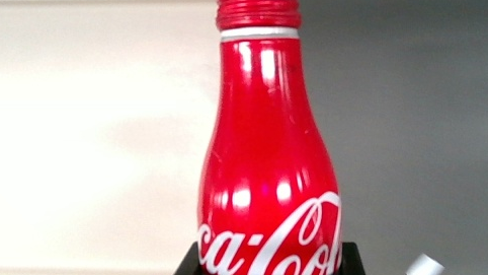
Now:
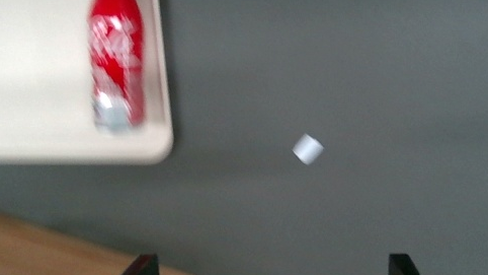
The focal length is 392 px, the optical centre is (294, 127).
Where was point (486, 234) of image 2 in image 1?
out of view
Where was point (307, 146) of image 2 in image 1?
[423, 267]
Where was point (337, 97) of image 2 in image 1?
[461, 210]
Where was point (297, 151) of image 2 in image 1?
[411, 274]
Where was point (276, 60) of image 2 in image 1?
[389, 166]
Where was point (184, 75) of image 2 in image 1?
hidden
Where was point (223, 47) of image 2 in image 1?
hidden
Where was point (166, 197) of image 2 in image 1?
out of view
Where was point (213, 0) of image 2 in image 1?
[317, 98]
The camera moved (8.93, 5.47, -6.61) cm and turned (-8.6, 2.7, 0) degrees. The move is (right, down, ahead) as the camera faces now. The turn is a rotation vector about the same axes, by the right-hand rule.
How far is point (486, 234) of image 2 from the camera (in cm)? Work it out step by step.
Same point in image 1: out of view, so can't triangulate
Estimated depth ≈ 50.4 cm
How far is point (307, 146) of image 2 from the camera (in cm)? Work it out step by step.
Same point in image 1: (423, 267)
Lens distortion: small
Without the rotation = (423, 267) rotated by (8.6, -2.7, 0) degrees = (398, 202)
Parallax in x = 398 - 307 = 91 px
Pixels from centre = 398 - 294 = 104 px
Depth = (focal length × move right - pixels from centre × move ahead) / parallax = (392 × 8.93 - 104 × (-6.61)) / 91 = (3500.56 - (-687.44)) / 91 = 4188 / 91 = 46.0 cm
